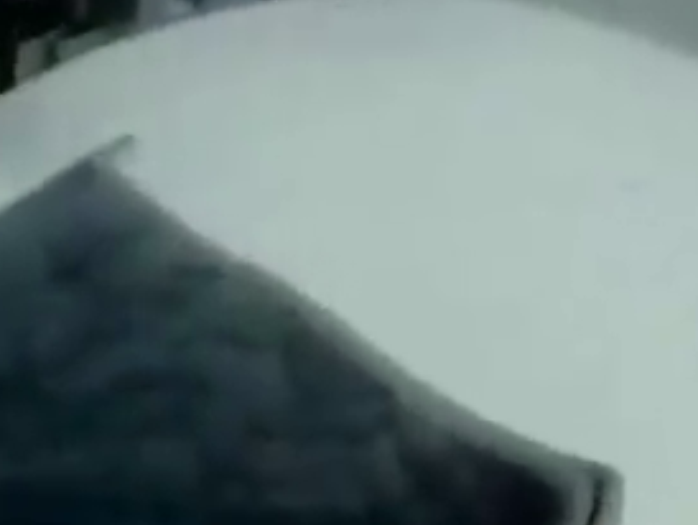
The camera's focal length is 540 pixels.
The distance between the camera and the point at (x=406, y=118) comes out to 35.3 centimetres.
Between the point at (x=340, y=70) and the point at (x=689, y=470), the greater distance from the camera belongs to the point at (x=340, y=70).
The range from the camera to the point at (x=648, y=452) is 14.2 centimetres.
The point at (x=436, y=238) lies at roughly 23.8 centimetres from the camera.
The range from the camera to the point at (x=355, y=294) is 20.9 centimetres.
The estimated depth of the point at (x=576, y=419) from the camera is 15.5 centimetres.
